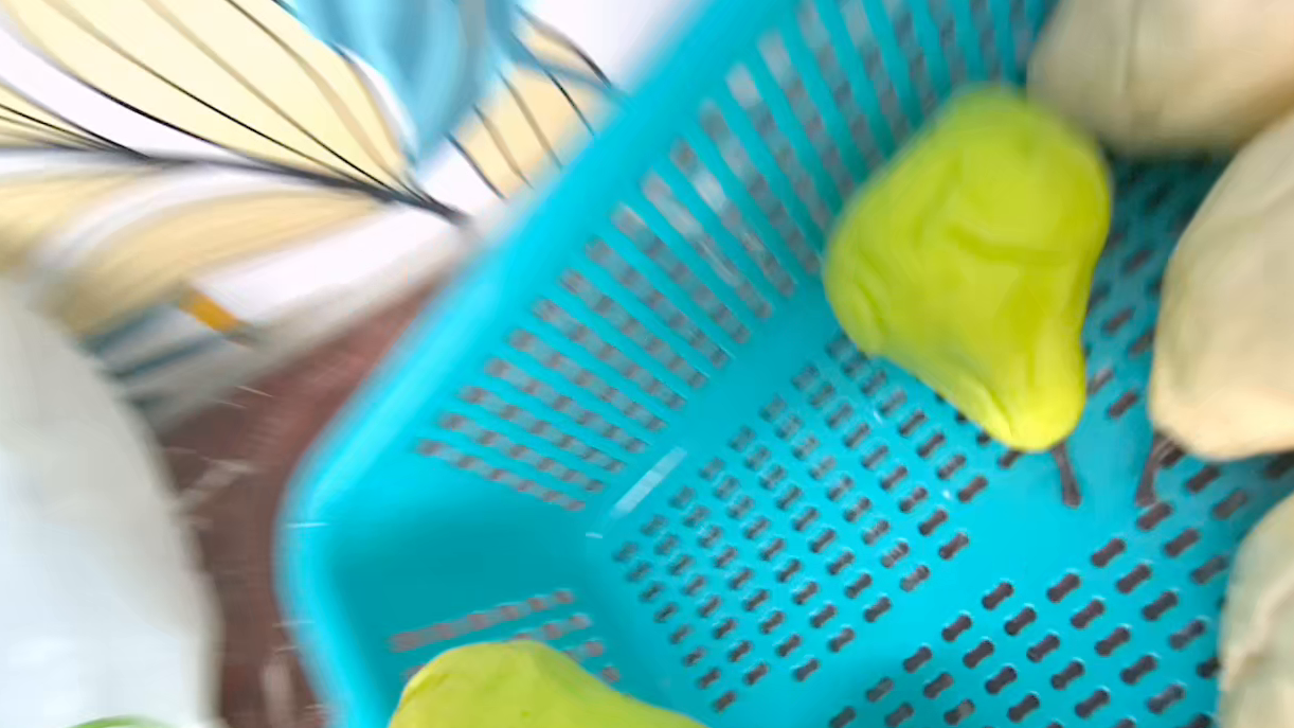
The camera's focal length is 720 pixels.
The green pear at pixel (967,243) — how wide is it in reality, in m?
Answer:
Edge to edge, the green pear at pixel (967,243) spans 0.065 m.
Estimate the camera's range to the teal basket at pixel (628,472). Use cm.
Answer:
The estimated depth of the teal basket at pixel (628,472) from the camera is 27.1 cm.
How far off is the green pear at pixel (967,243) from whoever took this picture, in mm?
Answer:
The camera is separated from the green pear at pixel (967,243) by 180 mm.
